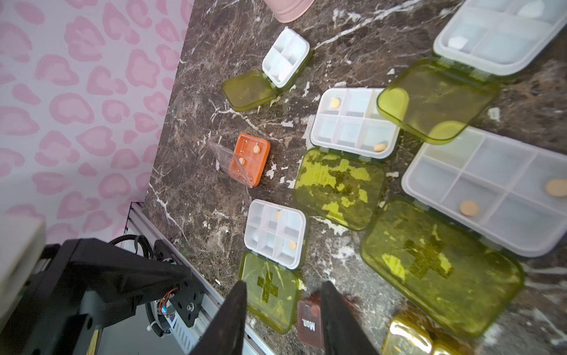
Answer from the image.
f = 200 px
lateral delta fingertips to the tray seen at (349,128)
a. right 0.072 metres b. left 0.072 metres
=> a.
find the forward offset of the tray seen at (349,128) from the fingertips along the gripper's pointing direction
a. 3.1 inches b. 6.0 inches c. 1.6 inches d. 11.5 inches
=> b.
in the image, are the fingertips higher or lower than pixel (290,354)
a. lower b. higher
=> b.
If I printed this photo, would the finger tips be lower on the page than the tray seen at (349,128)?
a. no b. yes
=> b.
